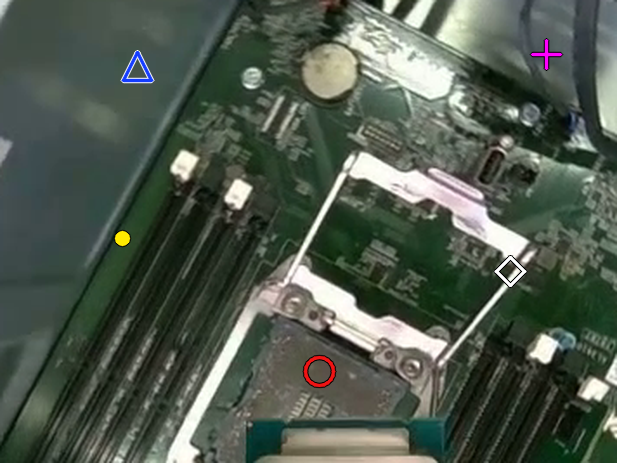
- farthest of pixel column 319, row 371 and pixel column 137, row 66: Pixel column 319, row 371.
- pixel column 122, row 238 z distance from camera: 244 mm.
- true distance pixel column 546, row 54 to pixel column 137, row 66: 158 mm.
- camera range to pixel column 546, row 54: 263 mm.
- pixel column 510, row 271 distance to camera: 246 mm.
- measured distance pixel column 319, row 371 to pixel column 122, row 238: 84 mm.
